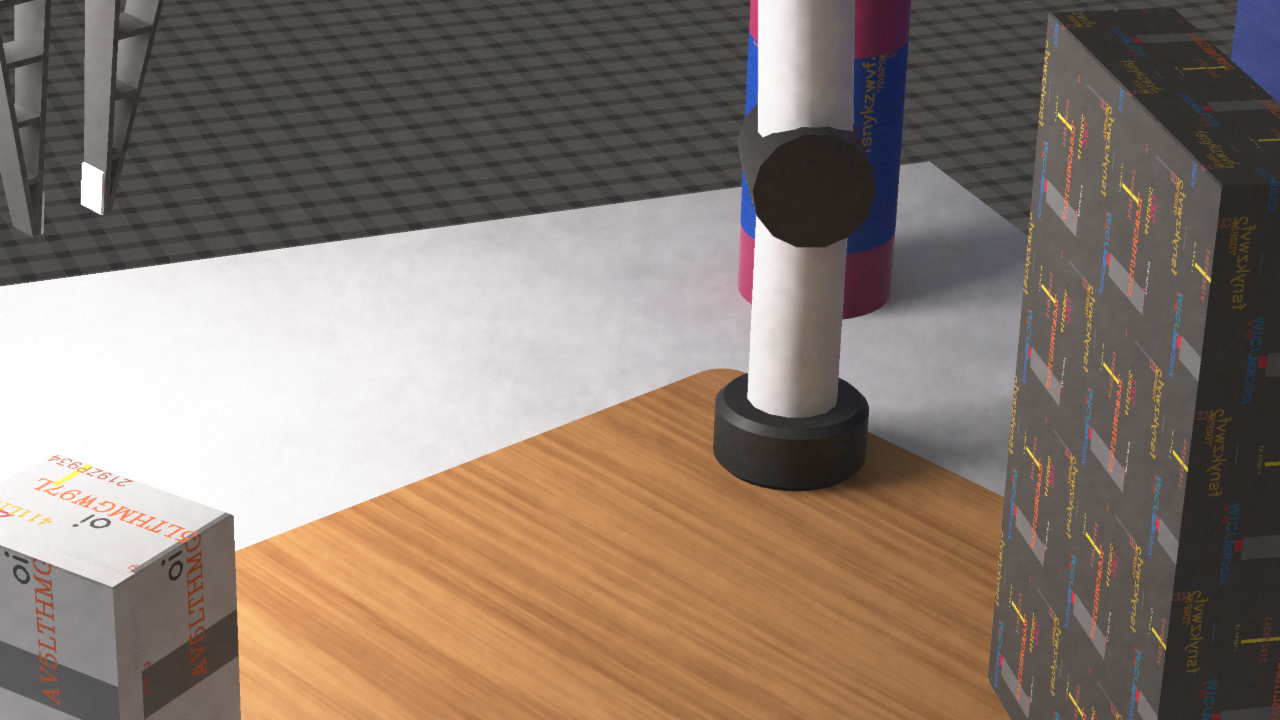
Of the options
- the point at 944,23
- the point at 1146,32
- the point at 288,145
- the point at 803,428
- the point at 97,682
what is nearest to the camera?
the point at 97,682

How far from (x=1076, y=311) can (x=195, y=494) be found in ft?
1.612

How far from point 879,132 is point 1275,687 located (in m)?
0.573

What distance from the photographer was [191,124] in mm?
4096

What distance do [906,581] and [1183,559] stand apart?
323 mm

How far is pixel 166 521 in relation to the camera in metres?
1.102

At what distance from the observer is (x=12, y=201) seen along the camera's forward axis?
4.605ft

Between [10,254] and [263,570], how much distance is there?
2.371 metres

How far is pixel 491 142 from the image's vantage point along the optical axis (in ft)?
13.343

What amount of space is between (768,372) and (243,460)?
268 millimetres

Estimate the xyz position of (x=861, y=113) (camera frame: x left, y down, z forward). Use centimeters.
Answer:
(-12.0, -13.4, 162.2)

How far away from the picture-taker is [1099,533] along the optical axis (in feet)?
3.853

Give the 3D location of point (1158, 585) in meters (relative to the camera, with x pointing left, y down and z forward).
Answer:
(-0.194, 0.084, 1.115)

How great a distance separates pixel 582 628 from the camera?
1.361 meters

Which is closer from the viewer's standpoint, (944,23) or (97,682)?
(97,682)

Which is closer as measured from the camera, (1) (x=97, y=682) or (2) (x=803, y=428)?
(1) (x=97, y=682)

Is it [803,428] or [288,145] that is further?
[288,145]

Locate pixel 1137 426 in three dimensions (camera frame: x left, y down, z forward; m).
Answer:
(-0.188, 0.025, 1.126)

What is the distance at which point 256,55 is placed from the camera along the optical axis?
4.352m

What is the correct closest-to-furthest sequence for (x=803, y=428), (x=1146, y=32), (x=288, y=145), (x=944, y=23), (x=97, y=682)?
(x=97, y=682)
(x=1146, y=32)
(x=803, y=428)
(x=288, y=145)
(x=944, y=23)

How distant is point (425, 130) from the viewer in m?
4.101

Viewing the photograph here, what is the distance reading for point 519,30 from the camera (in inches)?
176.49

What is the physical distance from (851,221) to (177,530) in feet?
1.471
